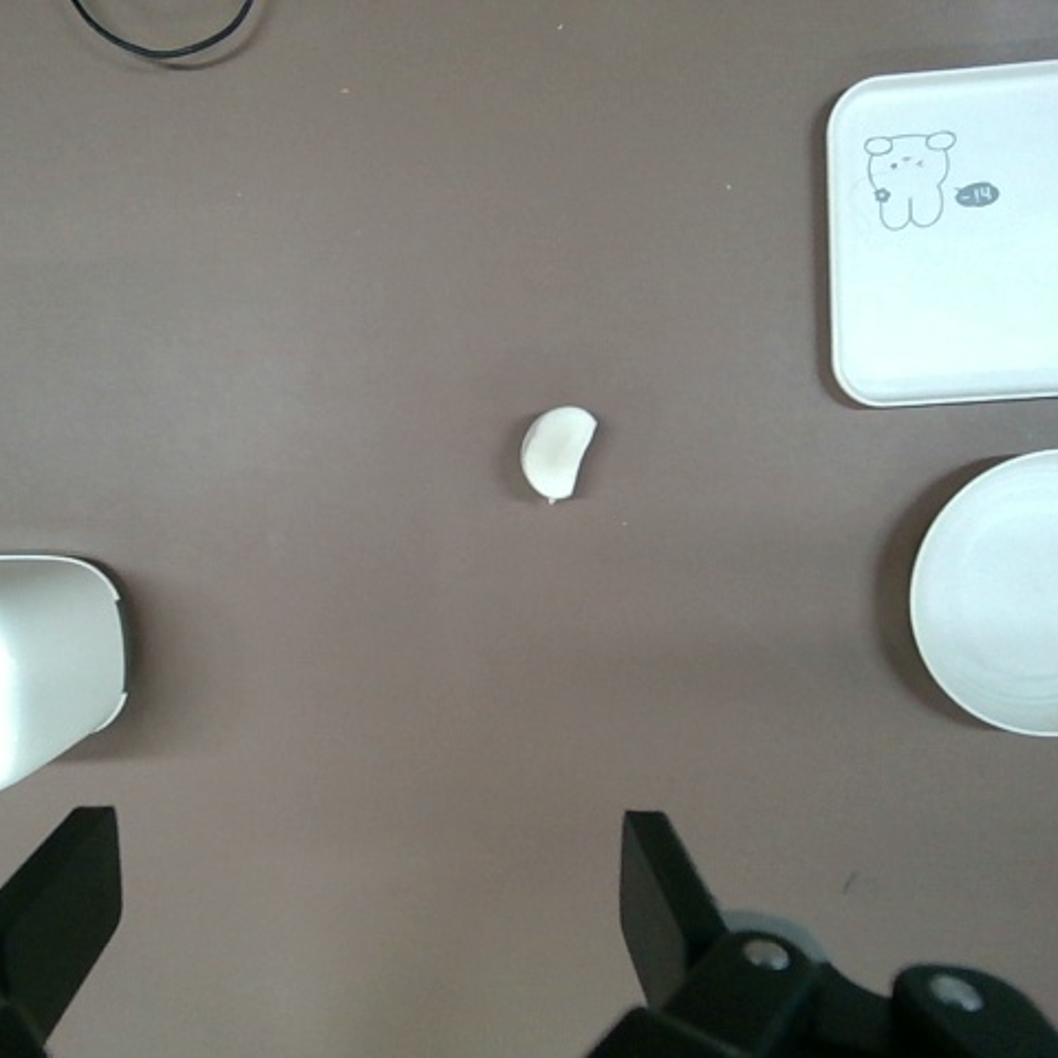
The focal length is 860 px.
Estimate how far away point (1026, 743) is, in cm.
61.1
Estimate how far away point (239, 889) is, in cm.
64.9
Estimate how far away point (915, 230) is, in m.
0.582
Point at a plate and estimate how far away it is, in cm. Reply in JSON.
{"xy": [1017, 578], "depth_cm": 59.8}
